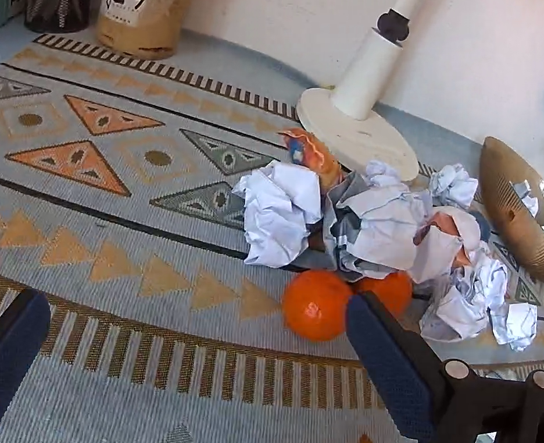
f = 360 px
[INFO] larger camera distance the spot at (217,248) or the spot at (268,90): the spot at (268,90)
[INFO] camera depth of the spot at (157,415): 132mm
[INFO] depth of the spot at (272,385): 166mm
[INFO] deeper of the spot at (433,299) and the spot at (2,174): the spot at (433,299)
[INFO] depth at the spot at (86,333): 140mm
